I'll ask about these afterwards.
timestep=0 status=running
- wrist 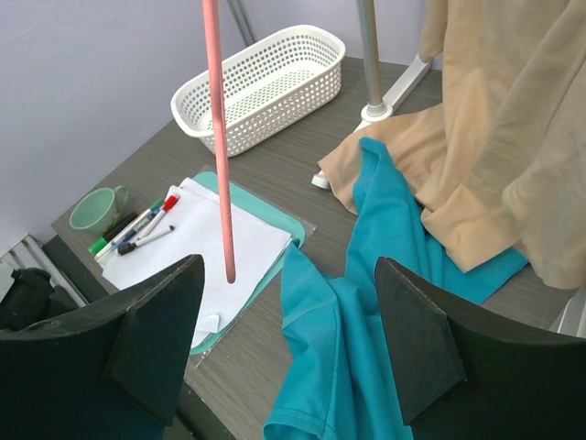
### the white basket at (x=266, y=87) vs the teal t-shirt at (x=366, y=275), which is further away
The white basket

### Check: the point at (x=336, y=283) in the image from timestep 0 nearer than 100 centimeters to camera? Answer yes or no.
Yes

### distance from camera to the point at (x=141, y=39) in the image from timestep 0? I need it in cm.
78.3 centimeters

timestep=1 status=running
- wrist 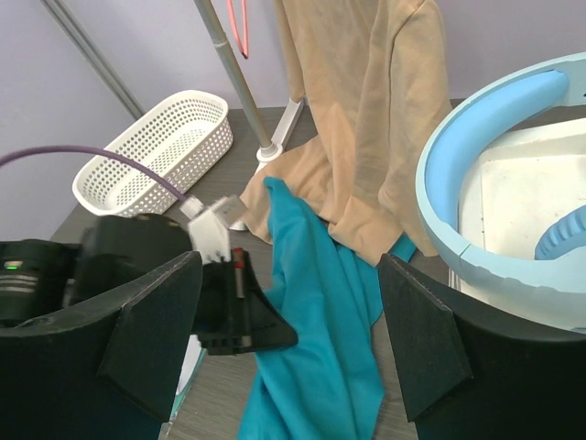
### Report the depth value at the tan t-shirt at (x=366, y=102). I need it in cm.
36.6 centimeters

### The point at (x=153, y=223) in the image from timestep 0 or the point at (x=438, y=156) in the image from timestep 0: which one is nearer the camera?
The point at (x=438, y=156) in the image from timestep 0

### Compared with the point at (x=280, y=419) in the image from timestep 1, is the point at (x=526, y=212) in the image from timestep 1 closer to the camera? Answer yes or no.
Yes

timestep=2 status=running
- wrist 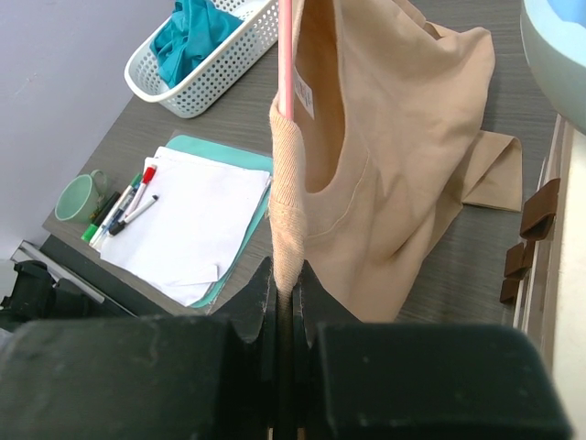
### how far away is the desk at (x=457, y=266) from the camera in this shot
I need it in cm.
37.9 centimeters

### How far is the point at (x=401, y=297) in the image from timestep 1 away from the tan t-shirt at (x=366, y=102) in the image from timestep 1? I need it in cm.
28.8 centimeters

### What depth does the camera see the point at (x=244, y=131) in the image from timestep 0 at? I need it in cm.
66.6 centimeters

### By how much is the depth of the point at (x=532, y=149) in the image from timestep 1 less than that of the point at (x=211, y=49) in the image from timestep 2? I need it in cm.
36.6 centimeters

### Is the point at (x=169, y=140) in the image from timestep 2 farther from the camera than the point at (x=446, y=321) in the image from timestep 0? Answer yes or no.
Yes

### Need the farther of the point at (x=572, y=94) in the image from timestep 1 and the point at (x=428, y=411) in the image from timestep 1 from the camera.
The point at (x=572, y=94) in the image from timestep 1

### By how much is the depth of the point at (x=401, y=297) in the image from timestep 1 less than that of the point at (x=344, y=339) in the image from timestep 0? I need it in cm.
25.2 centimeters

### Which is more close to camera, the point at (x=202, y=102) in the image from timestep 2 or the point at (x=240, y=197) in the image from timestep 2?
The point at (x=240, y=197) in the image from timestep 2

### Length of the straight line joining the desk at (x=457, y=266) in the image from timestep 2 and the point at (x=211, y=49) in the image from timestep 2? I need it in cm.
53.4 centimeters

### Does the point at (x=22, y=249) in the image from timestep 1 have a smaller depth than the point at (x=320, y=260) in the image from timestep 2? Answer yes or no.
No

